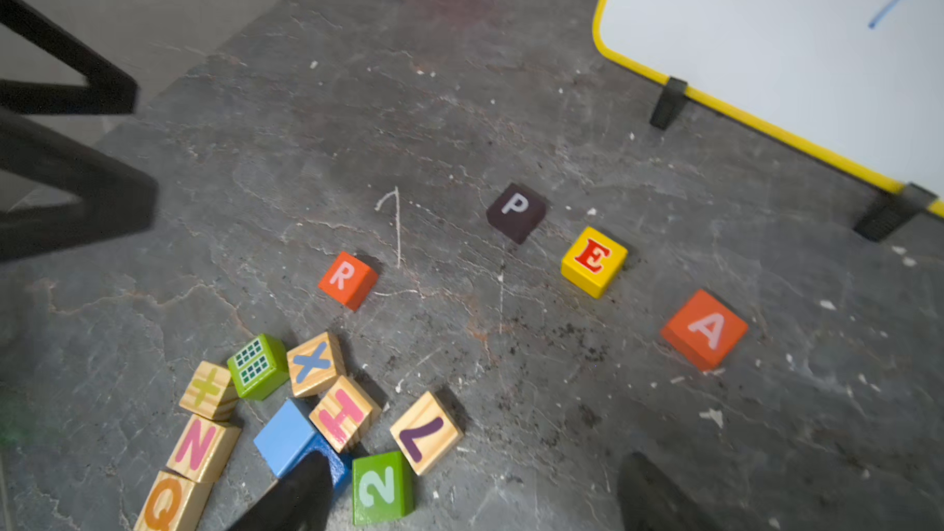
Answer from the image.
The block located at x=703, y=327 sits 15.4cm from the gripper's fingertips.
